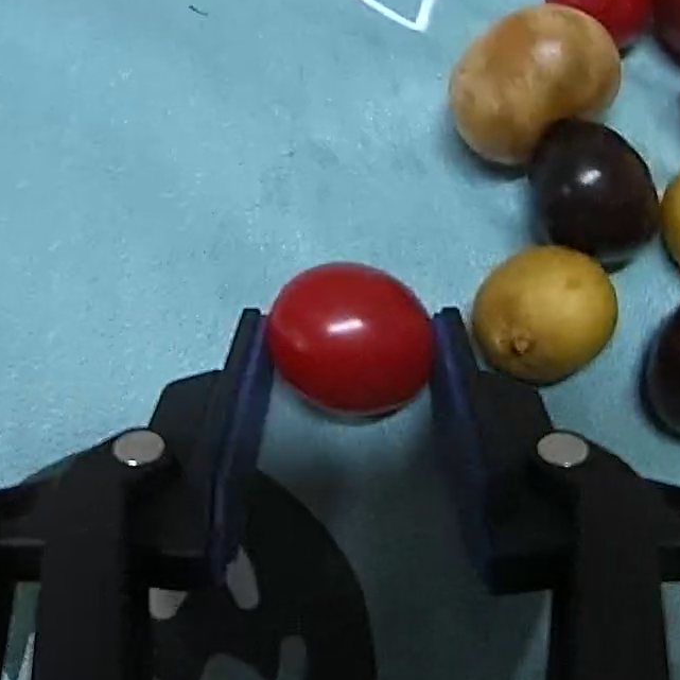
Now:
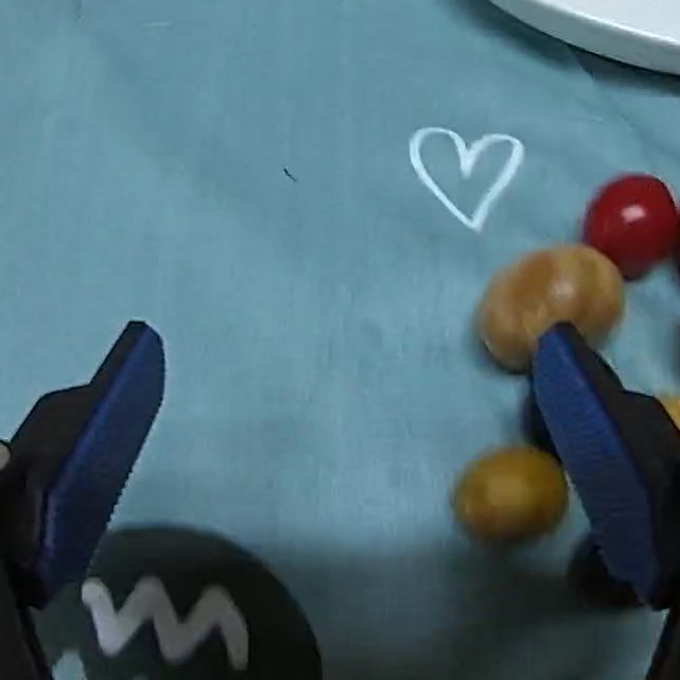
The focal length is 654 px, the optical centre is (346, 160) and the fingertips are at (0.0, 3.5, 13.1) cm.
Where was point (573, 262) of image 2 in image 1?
[554, 20]
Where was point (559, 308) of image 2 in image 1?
[549, 70]
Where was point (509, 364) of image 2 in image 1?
[497, 158]
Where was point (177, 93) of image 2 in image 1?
out of view
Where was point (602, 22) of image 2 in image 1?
out of view
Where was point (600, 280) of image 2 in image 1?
[591, 34]
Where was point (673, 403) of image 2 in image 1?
out of view
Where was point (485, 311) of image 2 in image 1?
[459, 92]
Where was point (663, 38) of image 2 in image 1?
out of view
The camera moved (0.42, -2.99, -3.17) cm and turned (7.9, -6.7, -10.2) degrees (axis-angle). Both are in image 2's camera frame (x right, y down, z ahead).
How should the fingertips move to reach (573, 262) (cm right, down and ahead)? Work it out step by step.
Match in image 1: (554, 20)
Lens distortion: too large to triangulate
Depth: about 16.5 cm
Right of the camera: about 6.0 cm
Down from the camera: about 2.7 cm
Offset = (right, down, depth) - fingertips = (6.0, 2.7, 16.5) - (0.0, 3.5, 13.1) = (6.0, -0.8, 3.4) cm
If I closed now, would that point be between the fingertips? no
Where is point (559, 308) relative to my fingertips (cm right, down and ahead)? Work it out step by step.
Match in image 1: (549, 70)
Lens distortion: too large to triangulate
Depth: about 16.0 cm
Right of the camera: about 5.5 cm
Down from the camera: about 3.8 cm
Offset = (right, down, depth) - fingertips = (5.5, 3.8, 16.0) - (0.0, 3.5, 13.1) = (5.5, 0.3, 2.9) cm
If I closed now, would that point be between the fingertips? no
